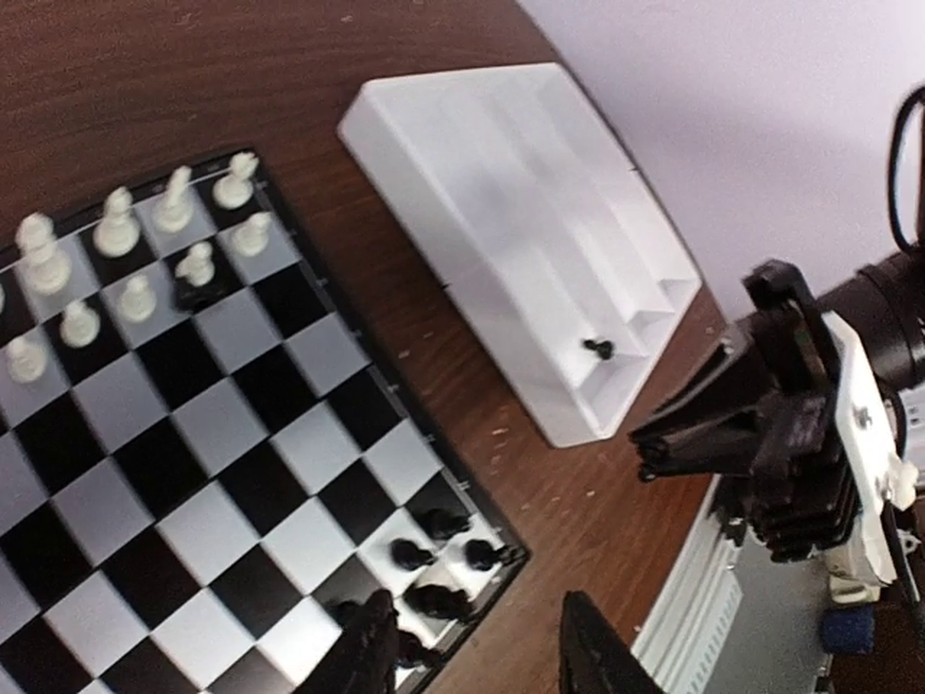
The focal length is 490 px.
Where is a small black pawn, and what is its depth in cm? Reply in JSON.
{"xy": [438, 521], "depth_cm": 23.2}
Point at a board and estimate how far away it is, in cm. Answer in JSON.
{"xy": [217, 469], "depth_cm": 17.9}
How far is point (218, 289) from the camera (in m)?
0.196
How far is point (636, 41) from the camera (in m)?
0.521
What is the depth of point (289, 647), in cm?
17.2
